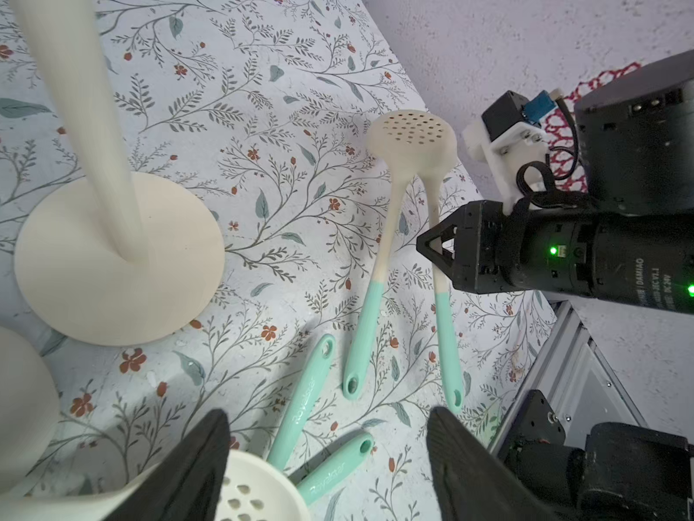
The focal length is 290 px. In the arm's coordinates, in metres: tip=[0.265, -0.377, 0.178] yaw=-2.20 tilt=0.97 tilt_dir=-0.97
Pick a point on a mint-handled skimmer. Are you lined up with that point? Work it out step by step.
Mint-handled skimmer: pixel (412, 138)
Going straight down, the gripper lands at: (241, 408)
Offset right in the picture ≈ 0.140 m
Offset up in the picture ≈ 0.255 m
Picture right, in the arm's axes = (cos(yaw), sin(yaw)) = (cos(-2.20), sin(-2.20)) = (-0.589, -0.808)
Picture up, in the arm's axes = (-sin(yaw), cos(yaw)) = (0.808, -0.589)
Move = offset right * picture right + offset up * picture up = 0.140 * (-0.589, -0.808) + 0.255 * (0.808, -0.589) = (0.124, -0.263) m
New position = tip + move = (0.265, -0.377) + (0.124, -0.263) = (0.389, -0.640) m
Length of the move = sqrt(0.124^2 + (-0.263)^2) = 0.291 m
Lined up (within 0.02 m)? 0.291 >= 0.02, so no
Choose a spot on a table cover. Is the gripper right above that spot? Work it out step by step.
Table cover: pixel (253, 87)
Going straight down, the gripper lands at: (241, 408)
Offset right in the picture ≈ -0.028 m, ignoring height (the point only appears right of the landing spot because of the viewpoint)
Offset up in the picture ≈ 0.324 m
Picture right, in the arm's axes = (cos(yaw), sin(yaw)) = (cos(-2.20), sin(-2.20)) = (-0.589, -0.808)
Picture up, in the arm's axes = (-sin(yaw), cos(yaw)) = (0.808, -0.589)
Move = offset right * picture right + offset up * picture up = -0.028 * (-0.589, -0.808) + 0.324 * (0.808, -0.589) = (0.278, -0.168) m
New position = tip + move = (0.265, -0.377) + (0.278, -0.168) = (0.543, -0.545) m
Length of the move = sqrt(0.278^2 + (-0.168)^2) = 0.325 m
Lined up (within 0.02 m)? 0.325 >= 0.02, so no
